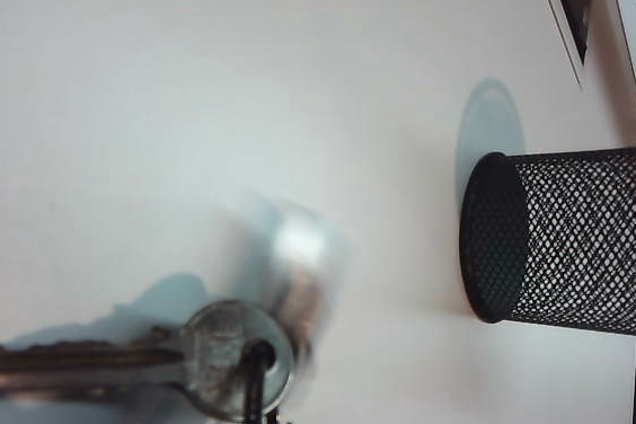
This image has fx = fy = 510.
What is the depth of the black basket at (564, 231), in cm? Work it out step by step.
Physical span ≈ 7.7 cm
Edge pixels: (564, 153), (564, 325)
Span in the image = 325 - 153 = 172 px
Distance = focal length × physical span / span in the image = 510 × 7.7 / 172 = 22.8 cm
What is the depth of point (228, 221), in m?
0.120
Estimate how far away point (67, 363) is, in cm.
9.0
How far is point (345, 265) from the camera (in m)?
0.157
